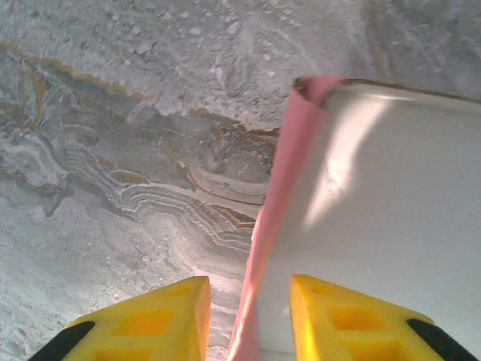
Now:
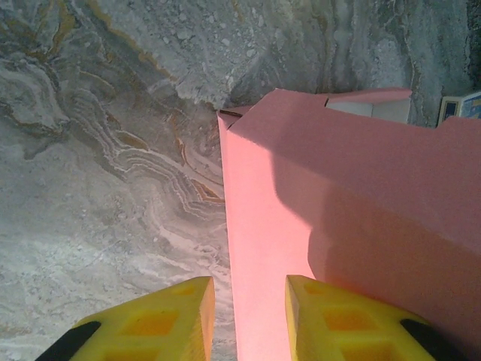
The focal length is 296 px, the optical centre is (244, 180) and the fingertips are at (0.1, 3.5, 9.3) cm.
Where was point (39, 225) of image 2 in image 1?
[75, 276]
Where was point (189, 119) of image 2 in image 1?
[183, 135]
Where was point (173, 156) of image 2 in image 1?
[180, 182]
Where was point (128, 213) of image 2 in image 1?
[152, 256]
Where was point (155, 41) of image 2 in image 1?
[118, 68]
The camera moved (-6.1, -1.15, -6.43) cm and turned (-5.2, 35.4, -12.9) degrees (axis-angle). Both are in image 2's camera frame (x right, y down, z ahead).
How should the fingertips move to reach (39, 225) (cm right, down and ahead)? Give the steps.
In image 1: (75, 276)
Lens distortion: small
Without the rotation = (75, 276) rotated by (5.2, -35.4, 12.9) degrees = (-423, 217)
Disparity in x = -423 − 39 = -462 px
Pixels from centre = -423 − 244 = -667 px
Depth = (focal length × move right − pixels from centre × move ahead) / disparity = (296 × (-6.1) − (-667) × (-6.43)) / (-462) = (-1805.6 − 4288.81) / (-462) = -6094.41 / (-462) = 13.2 cm
Right of the camera ≈ -9.3 cm
Down from the camera ≈ 2.0 cm
From the fingertips = (right, down, depth) − fingertips = (-9.3, 2.0, 13.2) − (0.1, 3.5, 9.3) = (-9.4, -1.5, 3.9) cm
If I closed now, would that point be between the fingertips? no
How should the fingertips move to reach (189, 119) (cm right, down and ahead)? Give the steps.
In image 1: (183, 135)
Lens distortion: small
Without the rotation = (183, 135) rotated by (5.2, -35.4, 12.9) degrees = (-53, 35)
Disparity in x = -53 − 189 = -242 px
Pixels from centre = -53 − 244 = -297 px
Depth = (focal length × move right − pixels from centre × move ahead) / disparity = (296 × (-6.1) − (-297) × (-6.43)) / (-242) = (-1805.6 − 1909.71) / (-242) = -3715.31 / (-242) = 15.4 cm
Right of the camera = (x − centre x) × depth / focal length = (189 − 244) × 15.4 / 296 = -2.9 cm
Down from the camera = (y − centre y) × depth / focal length = (119 − 180) × 15.4 / 296 = -3.2 cm
From the fingertips = (right, down, depth) − fingertips = (-2.9, -3.2, 15.4) − (0.1, 3.5, 9.3) = (-3.0, -6.7, 6.1) cm
If I closed now, would that point be between the fingertips? no
